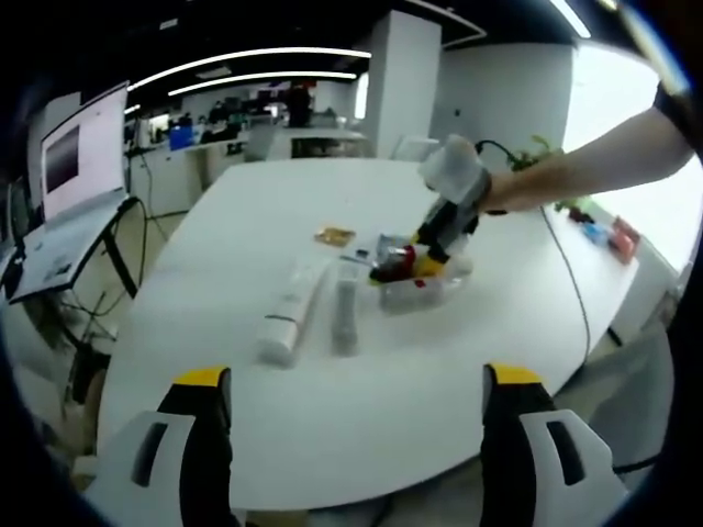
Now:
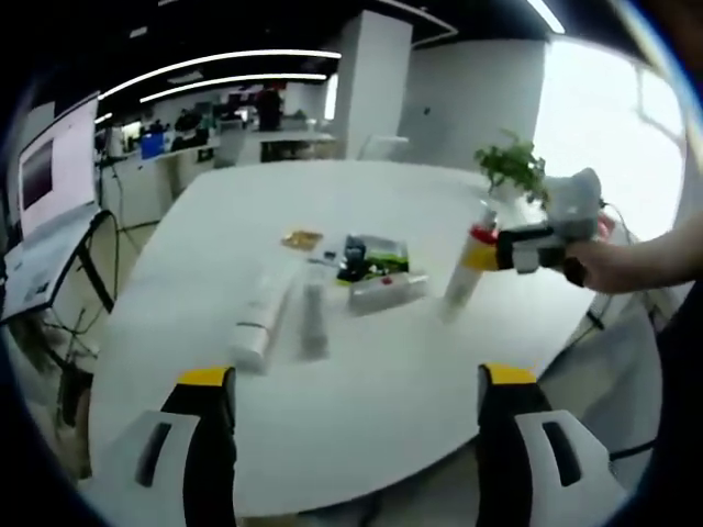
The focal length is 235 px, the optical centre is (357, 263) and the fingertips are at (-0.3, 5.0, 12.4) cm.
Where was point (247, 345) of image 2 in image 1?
[276, 338]
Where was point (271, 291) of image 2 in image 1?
[303, 286]
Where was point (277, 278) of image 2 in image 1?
[309, 273]
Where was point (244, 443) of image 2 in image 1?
[262, 437]
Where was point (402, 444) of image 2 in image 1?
[422, 447]
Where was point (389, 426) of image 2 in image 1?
[412, 428]
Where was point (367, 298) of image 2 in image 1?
[399, 298]
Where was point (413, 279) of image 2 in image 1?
[446, 282]
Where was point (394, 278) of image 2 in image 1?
[427, 280]
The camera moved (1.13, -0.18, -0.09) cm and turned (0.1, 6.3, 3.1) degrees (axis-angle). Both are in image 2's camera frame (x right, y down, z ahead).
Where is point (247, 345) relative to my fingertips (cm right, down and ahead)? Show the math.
Match in image 1: (276, 338)
Lens distortion: too large to triangulate
Estimated depth ≈ 21.4 cm
Right of the camera ≈ -11.4 cm
Down from the camera ≈ 8.5 cm
From the fingertips = (right, down, depth) - fingertips = (-11.4, 8.5, 21.4) - (-0.3, 5.0, 12.4) = (-11.1, 3.5, 9.0) cm
Would the fingertips close on that exact spot? no
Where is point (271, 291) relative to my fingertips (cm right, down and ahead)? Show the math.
Match in image 1: (303, 286)
Lens distortion: small
Corrected for the turn = (303, 286) rotated by (-0.1, -6.3, -3.1) degrees = (276, 291)
Parallax in x = 276 - 271 = 5 px, too small to triangulate
Estimated depth ≈ 29.5 cm
Right of the camera ≈ -11.3 cm
Down from the camera ≈ 3.7 cm
From the fingertips = (right, down, depth) - fingertips = (-11.3, 3.7, 29.5) - (-0.3, 5.0, 12.4) = (-11.0, -1.3, 17.1) cm
Would the fingertips close on that exact spot? no
